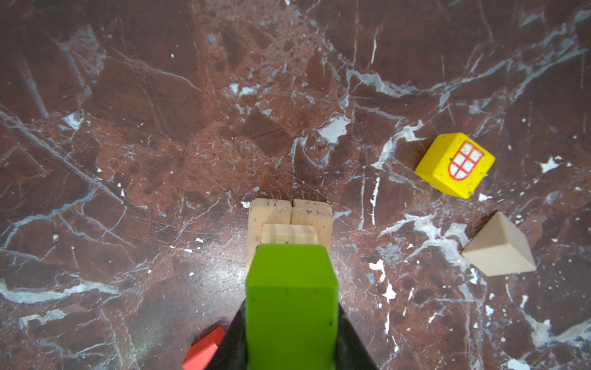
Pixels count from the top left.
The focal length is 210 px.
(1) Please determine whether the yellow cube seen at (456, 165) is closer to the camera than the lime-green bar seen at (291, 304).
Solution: no
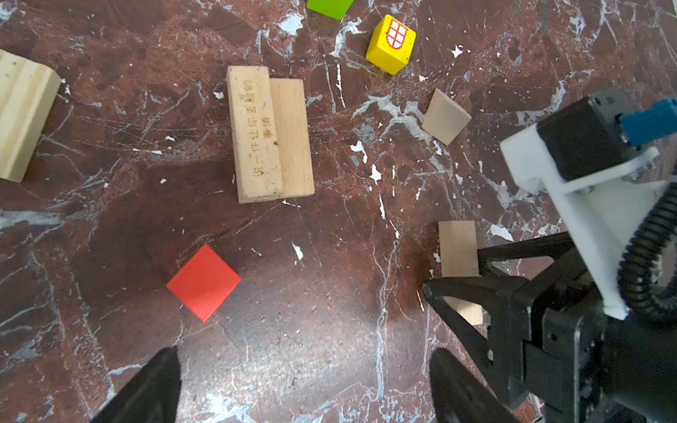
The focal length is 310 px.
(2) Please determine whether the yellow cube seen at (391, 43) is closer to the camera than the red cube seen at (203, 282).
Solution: no
